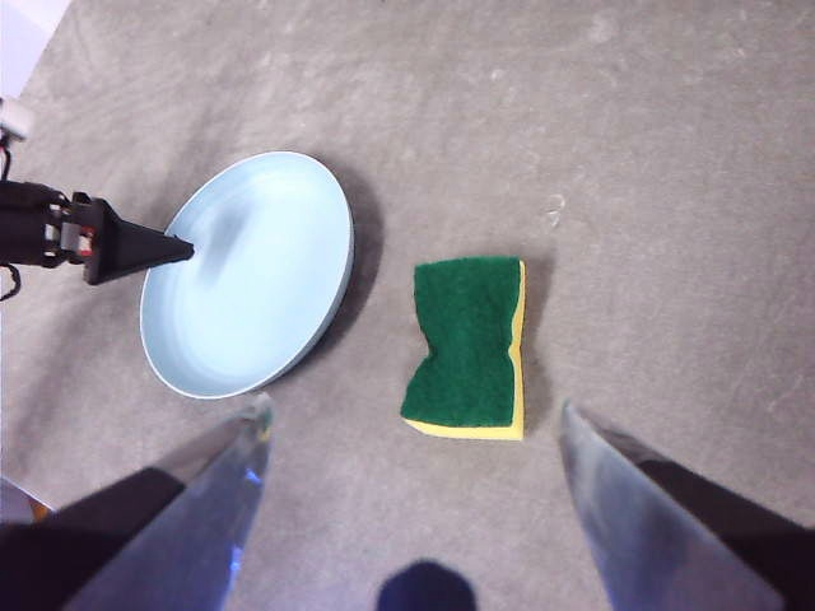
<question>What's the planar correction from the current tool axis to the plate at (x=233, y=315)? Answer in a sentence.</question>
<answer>It's 143 mm left and 98 mm down.</answer>
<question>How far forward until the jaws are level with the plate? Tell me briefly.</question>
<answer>Estimated 300 mm.</answer>
